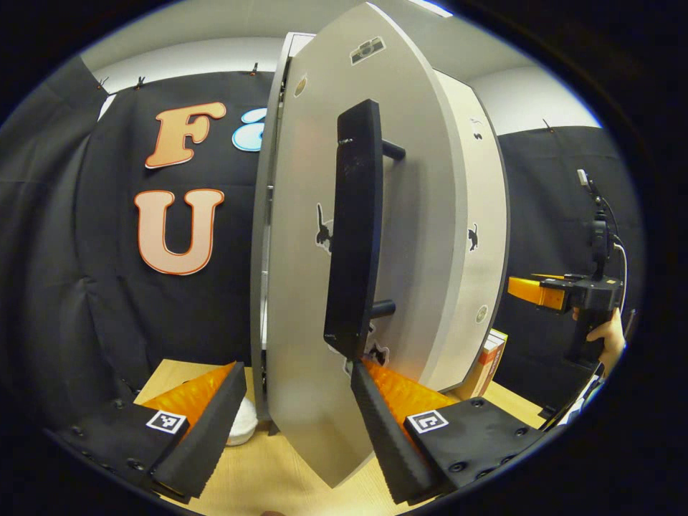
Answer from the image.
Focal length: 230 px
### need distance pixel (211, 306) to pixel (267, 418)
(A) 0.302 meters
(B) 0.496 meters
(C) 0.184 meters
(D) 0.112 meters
B

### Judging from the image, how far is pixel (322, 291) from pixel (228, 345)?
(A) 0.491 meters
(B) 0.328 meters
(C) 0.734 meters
C

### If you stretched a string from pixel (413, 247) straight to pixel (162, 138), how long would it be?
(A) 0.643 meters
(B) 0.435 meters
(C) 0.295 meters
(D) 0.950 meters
D

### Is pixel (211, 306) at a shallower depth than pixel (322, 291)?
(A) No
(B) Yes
A

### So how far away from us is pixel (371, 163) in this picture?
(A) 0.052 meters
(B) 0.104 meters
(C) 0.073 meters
B

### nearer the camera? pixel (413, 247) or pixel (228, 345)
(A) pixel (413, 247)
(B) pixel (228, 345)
A

